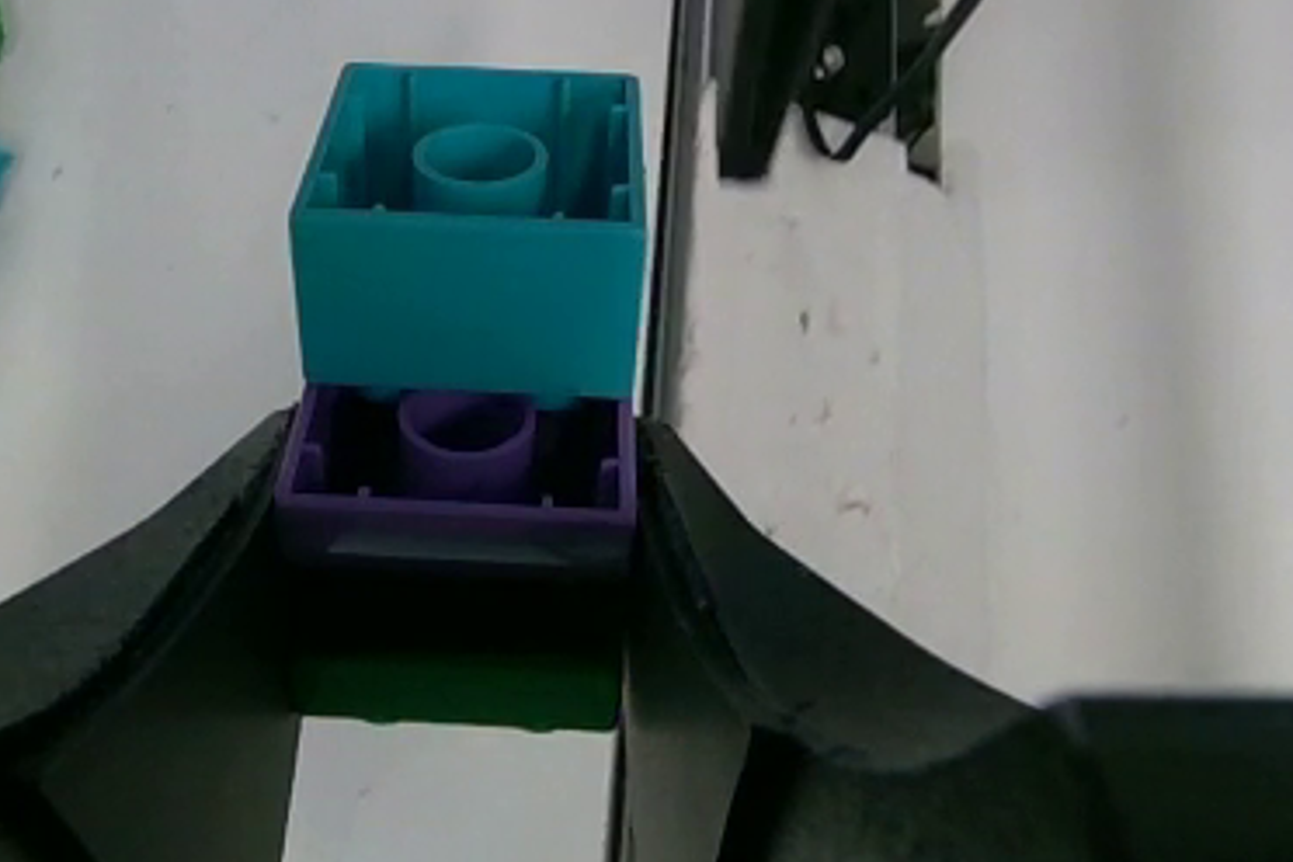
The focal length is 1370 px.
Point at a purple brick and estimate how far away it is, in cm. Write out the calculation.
Location: (359, 470)
Endpoints: (280, 474), (634, 491)
Size in the image = √((634 - 280)² + (491 - 474)²) = 354 px
Physical size ≈ 3.1 cm
Distance from the camera = focal length · physical size / size in the image = 1370 · 3.1 / 354 = 12.0 cm
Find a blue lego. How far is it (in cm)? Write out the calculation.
Location: (474, 199)
Endpoints: (289, 224), (643, 241)
Size in the image = √((643 - 289)² + (241 - 224)²) = 354 px
Physical size ≈ 3.1 cm
Distance from the camera = focal length · physical size / size in the image = 1370 · 3.1 / 354 = 12.0 cm
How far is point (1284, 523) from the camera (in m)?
0.58
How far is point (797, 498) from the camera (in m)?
0.46
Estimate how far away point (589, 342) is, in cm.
12.5
